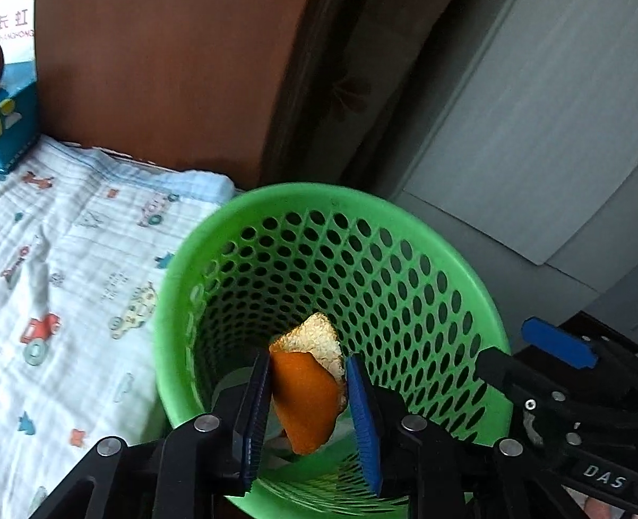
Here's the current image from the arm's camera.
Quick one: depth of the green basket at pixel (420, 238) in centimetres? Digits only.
29.8
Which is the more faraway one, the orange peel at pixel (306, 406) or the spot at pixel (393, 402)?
orange peel at pixel (306, 406)
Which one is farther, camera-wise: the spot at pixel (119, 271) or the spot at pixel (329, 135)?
spot at pixel (329, 135)
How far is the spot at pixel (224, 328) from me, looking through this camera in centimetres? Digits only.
31.4
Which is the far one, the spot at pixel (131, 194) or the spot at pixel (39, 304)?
spot at pixel (131, 194)
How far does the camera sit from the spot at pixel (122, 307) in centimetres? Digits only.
20.7
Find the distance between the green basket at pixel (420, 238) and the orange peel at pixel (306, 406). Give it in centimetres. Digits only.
22.4
